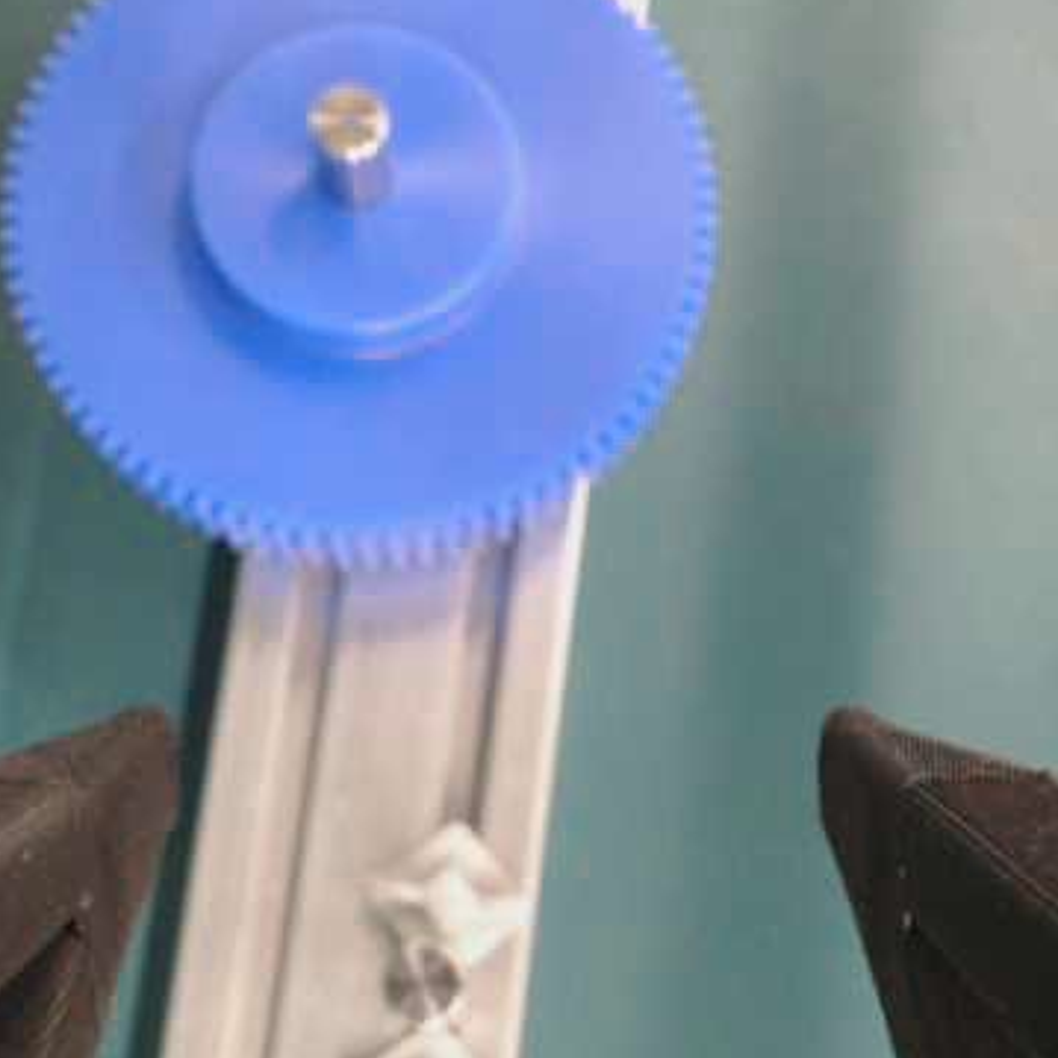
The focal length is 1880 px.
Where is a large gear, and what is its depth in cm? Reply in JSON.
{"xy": [363, 372], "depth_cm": 32.7}
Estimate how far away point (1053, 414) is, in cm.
38.3
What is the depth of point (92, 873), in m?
0.14
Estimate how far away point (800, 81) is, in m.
0.40
